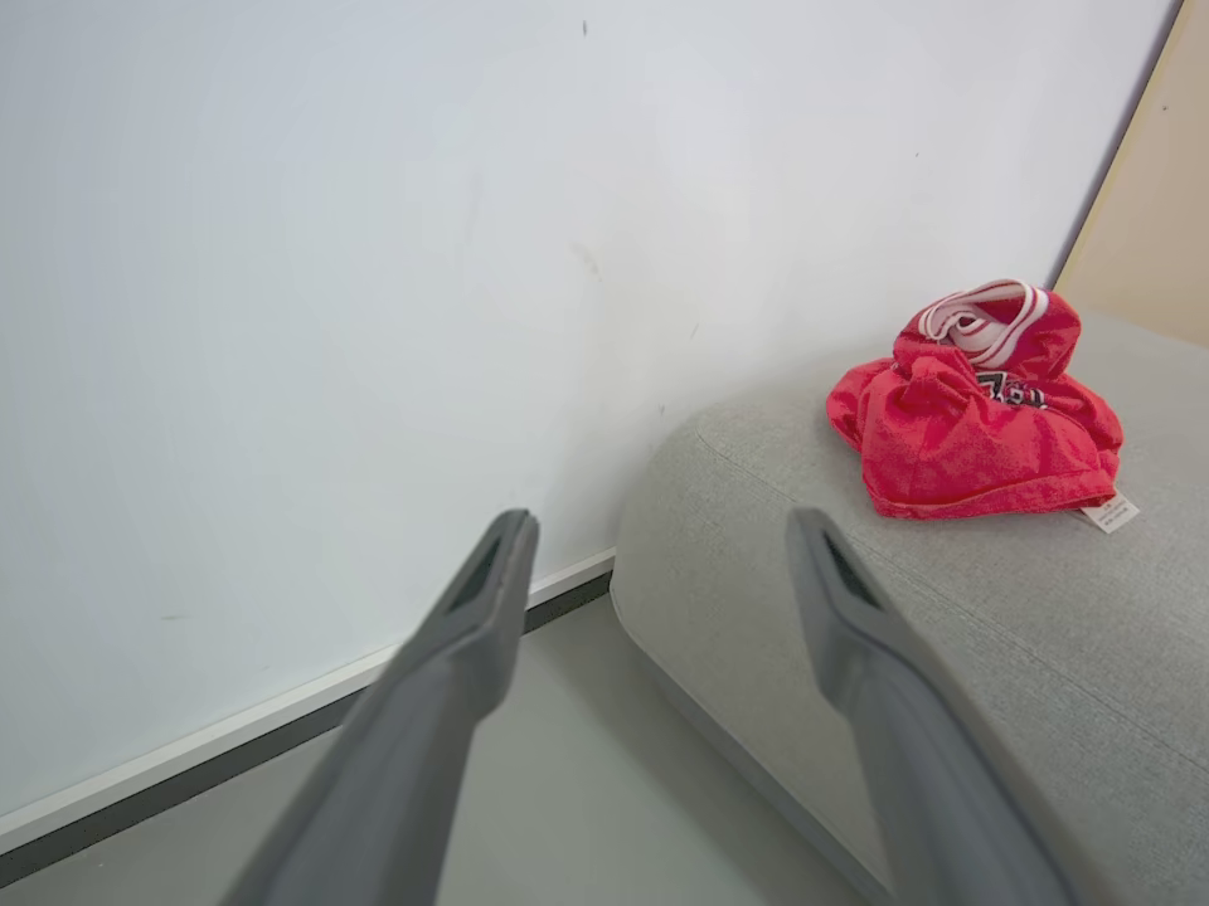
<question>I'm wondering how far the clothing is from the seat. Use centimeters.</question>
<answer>15.1 centimeters</answer>
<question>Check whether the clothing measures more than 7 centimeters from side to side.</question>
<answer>Yes</answer>
